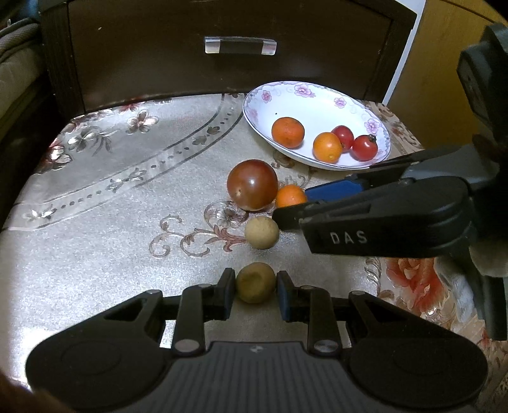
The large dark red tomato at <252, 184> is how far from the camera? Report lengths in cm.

Roughly 18.0 cm.

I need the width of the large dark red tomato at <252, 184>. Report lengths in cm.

The large dark red tomato at <252, 184>: about 4.1 cm.

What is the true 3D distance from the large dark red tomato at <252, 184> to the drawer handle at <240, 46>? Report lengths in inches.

It comes to 7.7 in.

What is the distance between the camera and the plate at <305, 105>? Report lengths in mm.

About 303 mm.

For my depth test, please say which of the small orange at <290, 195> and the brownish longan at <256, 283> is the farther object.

The small orange sits farther back.

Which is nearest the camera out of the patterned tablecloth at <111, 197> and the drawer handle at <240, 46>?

It's the patterned tablecloth.

